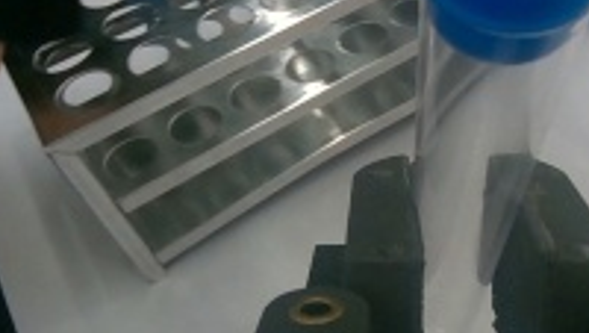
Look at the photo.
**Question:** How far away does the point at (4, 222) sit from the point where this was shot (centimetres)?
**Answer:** Maybe 28.6 cm.

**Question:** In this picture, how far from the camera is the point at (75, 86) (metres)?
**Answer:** Approximately 0.209 m.

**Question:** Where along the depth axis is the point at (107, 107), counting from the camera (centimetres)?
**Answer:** Looks like 19.9 cm.

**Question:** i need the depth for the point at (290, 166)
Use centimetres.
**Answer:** It's roughly 24.7 cm from the lens.

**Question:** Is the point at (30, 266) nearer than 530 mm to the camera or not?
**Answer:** Yes

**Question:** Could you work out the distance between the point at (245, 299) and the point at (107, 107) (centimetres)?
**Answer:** Just about 7.9 cm.

